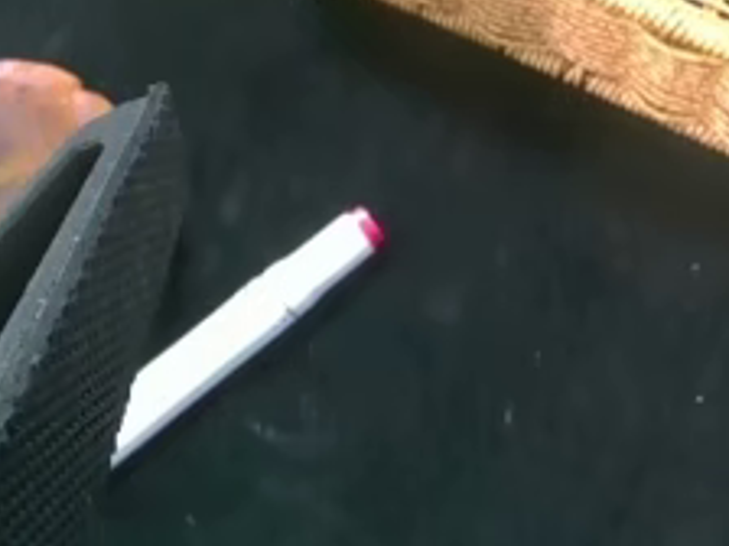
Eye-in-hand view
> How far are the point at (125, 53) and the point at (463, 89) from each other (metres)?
Somewhere around 0.124 metres.
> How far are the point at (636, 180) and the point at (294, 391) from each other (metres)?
Somewhere around 0.127 metres.
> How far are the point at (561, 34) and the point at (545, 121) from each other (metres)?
Somewhere around 0.036 metres.
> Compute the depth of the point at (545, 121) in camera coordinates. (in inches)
Maybe 13.6 inches.
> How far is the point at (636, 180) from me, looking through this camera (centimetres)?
Maybe 33.2 centimetres.
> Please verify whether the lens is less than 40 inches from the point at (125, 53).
yes
